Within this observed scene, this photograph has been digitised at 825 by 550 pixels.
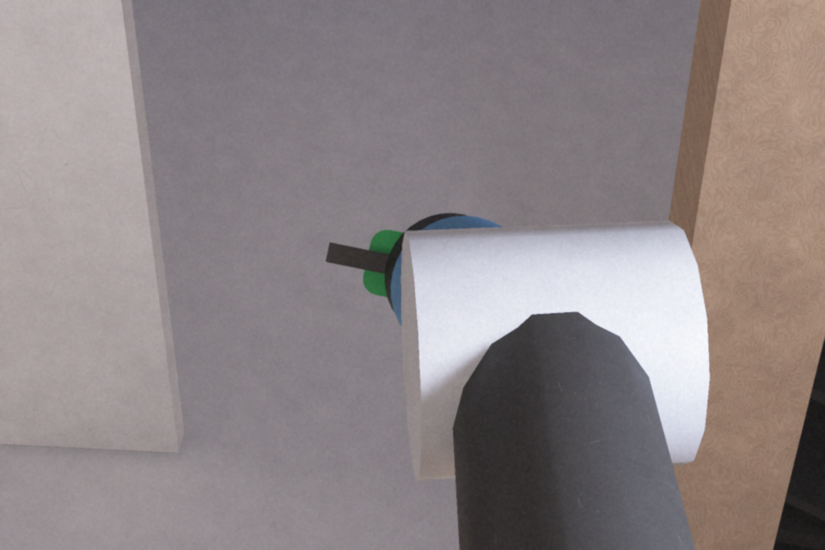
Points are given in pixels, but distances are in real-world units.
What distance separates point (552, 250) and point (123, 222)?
1378 mm

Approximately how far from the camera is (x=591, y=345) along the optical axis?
45.8cm

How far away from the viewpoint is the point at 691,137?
1.217m

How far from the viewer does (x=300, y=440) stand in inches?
81.72

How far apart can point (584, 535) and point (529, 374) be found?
78 millimetres

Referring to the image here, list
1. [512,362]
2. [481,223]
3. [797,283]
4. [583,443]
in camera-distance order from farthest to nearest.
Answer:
1. [797,283]
2. [481,223]
3. [512,362]
4. [583,443]

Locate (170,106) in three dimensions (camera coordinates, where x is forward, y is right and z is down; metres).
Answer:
(2.815, -0.478, -0.332)

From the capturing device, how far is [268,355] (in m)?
2.225

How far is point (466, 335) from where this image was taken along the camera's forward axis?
0.468 m

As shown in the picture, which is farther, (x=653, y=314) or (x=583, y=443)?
(x=653, y=314)

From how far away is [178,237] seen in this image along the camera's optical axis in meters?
2.469

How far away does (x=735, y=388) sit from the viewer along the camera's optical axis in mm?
1279

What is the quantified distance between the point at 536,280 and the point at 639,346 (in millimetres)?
41

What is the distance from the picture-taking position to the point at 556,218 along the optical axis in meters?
2.525

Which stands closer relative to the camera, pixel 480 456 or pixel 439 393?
pixel 480 456

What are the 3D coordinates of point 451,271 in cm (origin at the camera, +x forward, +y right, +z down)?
(47.8, 1.3, -0.1)

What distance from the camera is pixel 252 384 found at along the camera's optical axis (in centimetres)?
217.1

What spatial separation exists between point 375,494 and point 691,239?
0.914m

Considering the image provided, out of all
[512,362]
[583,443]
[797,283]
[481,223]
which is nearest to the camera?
[583,443]

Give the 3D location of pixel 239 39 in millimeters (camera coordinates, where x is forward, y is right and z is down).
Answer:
(3039, -370, -504)

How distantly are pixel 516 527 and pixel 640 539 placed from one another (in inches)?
1.34

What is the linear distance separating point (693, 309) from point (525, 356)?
0.208ft

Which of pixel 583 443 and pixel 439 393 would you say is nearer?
pixel 583 443
